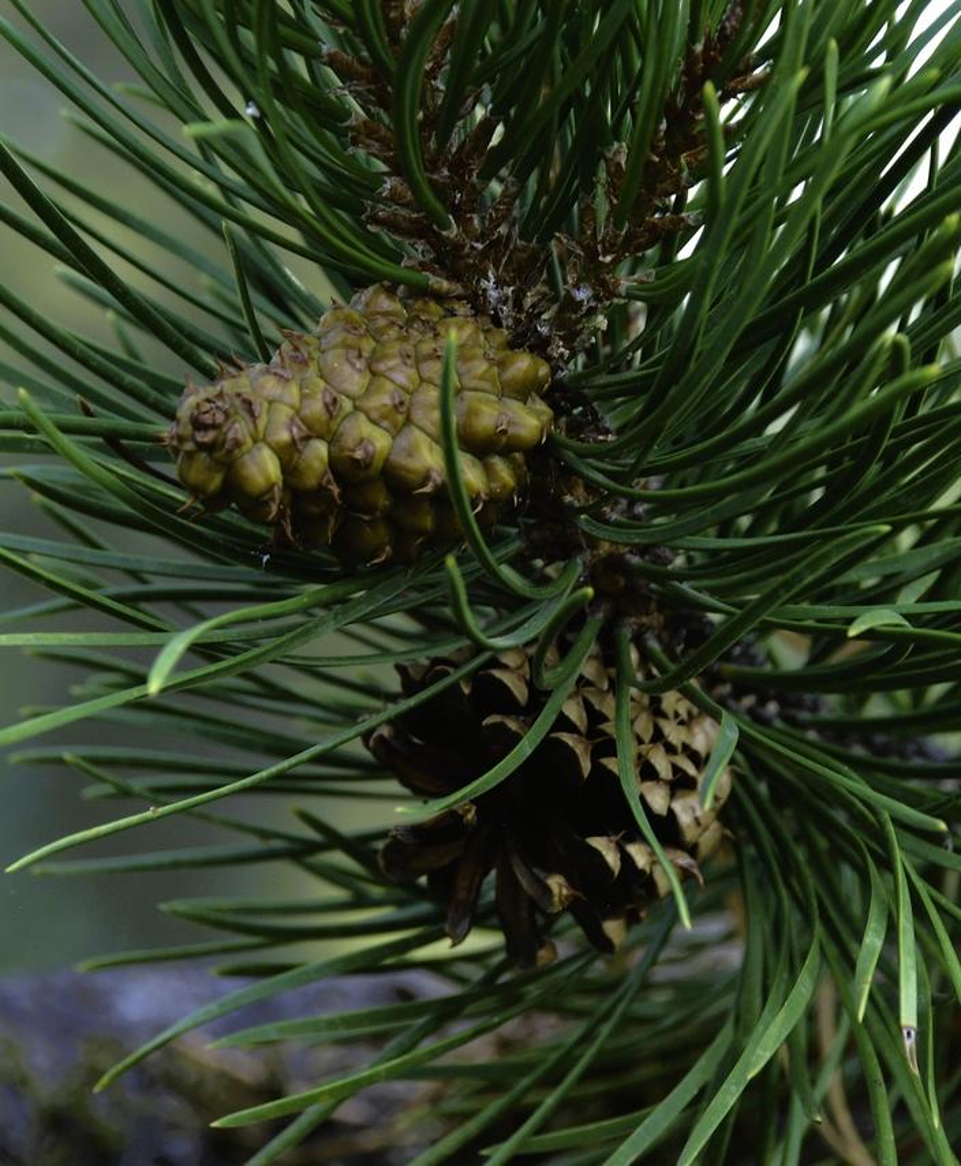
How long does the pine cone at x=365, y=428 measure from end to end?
roughly 0.045 metres
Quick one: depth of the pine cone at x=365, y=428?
roughly 0.257 metres
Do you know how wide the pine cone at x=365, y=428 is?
roughly 0.031 metres
